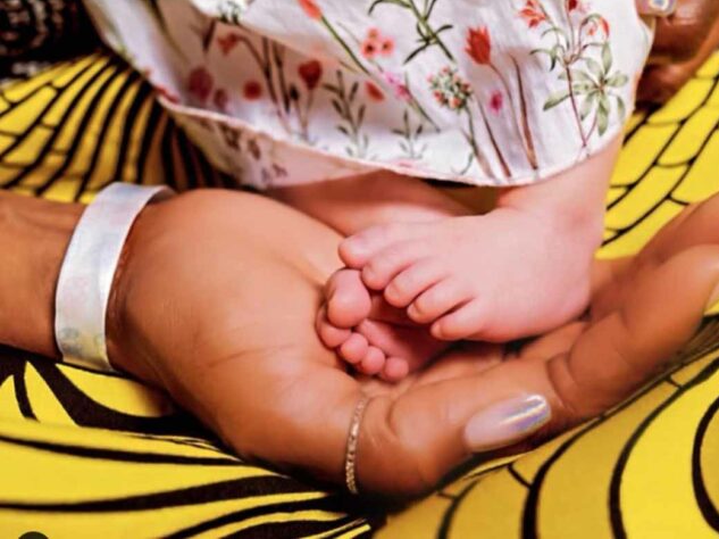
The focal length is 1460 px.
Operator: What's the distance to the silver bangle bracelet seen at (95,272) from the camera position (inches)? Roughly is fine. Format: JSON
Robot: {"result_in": 17}
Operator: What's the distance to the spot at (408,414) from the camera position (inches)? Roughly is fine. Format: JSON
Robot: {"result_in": 15}
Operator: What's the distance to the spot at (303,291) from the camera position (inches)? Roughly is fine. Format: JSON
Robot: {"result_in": 17}
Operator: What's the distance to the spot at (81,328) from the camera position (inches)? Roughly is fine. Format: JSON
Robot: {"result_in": 17}
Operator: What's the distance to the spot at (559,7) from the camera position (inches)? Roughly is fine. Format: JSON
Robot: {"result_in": 17}
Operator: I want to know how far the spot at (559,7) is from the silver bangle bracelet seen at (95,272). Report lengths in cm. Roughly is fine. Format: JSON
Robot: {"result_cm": 16}
